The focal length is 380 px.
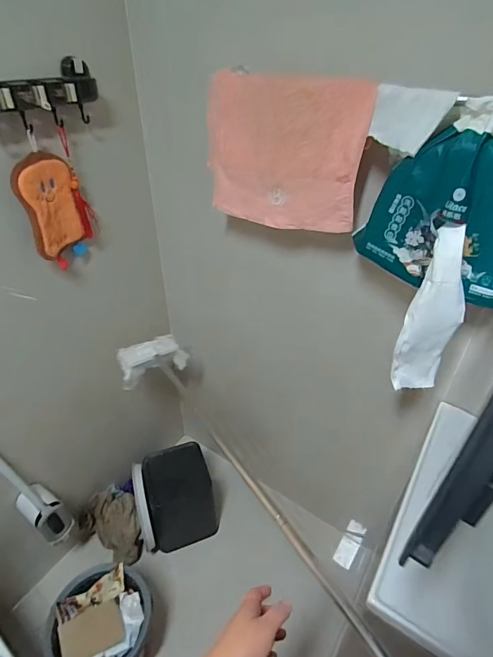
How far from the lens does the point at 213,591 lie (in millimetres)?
1381

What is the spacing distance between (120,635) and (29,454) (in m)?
0.580

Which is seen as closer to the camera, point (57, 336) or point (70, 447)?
point (57, 336)

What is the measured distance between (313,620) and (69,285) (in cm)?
126.4

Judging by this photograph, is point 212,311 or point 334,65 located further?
point 212,311

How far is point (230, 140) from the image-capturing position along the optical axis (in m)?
0.787

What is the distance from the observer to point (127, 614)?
1.048 metres

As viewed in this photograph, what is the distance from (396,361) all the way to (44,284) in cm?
95.1

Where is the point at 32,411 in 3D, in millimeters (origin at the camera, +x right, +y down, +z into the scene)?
(-664, 258, 1195)

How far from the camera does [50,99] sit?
2.627 ft

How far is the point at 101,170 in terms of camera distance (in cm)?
104.1

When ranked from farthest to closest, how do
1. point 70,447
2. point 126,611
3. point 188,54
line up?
point 70,447 → point 126,611 → point 188,54

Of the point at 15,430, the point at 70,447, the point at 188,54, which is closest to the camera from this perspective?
the point at 188,54

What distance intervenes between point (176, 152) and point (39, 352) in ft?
2.336

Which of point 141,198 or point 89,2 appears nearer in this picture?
point 89,2

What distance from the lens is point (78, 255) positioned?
3.314 feet

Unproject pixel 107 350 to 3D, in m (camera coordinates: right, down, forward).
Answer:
(-0.482, 0.077, 1.340)

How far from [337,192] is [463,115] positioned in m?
0.223

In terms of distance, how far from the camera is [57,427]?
1.271 metres

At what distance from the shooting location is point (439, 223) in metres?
0.605

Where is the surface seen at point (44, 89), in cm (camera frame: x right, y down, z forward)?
(-40.9, -48.4, 77.7)

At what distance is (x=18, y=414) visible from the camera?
1.159 m

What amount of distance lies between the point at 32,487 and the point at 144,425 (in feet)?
1.451
